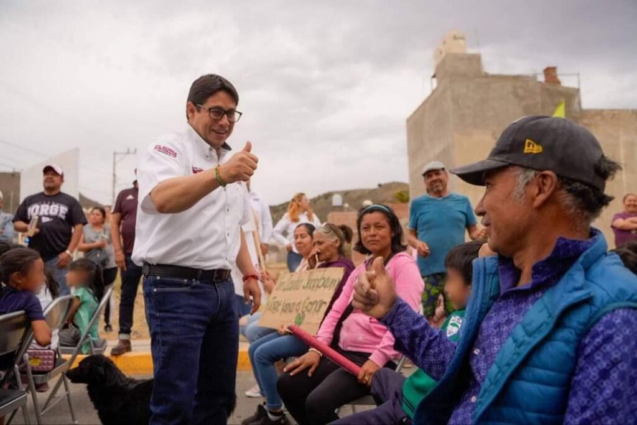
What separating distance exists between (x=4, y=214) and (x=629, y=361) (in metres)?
8.22

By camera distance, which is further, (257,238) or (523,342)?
(257,238)

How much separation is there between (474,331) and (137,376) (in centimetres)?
515

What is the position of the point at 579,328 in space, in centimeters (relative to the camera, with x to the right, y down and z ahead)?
(63, 28, 129)

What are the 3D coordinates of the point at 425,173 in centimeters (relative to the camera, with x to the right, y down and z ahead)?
(115, -42, 580)

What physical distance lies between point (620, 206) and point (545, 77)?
5124 mm

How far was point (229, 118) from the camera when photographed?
2725mm

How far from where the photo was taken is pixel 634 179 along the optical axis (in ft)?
56.3

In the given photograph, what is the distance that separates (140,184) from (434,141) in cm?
1758

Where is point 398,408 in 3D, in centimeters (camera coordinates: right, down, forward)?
(34, 83, 228)

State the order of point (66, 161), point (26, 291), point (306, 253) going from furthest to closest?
point (66, 161)
point (306, 253)
point (26, 291)

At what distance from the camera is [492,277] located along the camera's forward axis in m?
1.67

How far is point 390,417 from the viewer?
225 cm

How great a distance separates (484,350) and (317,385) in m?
1.78

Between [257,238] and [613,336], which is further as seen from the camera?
[257,238]

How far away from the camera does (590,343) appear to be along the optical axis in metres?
1.26

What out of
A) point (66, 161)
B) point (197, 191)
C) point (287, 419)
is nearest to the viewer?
point (197, 191)

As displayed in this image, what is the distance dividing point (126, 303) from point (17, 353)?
124 inches

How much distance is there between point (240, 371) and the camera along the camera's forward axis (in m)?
6.07

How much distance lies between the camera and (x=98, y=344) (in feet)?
18.1

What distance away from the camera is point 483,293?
1663 millimetres

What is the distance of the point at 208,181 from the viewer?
89.4 inches

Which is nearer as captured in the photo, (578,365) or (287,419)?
(578,365)
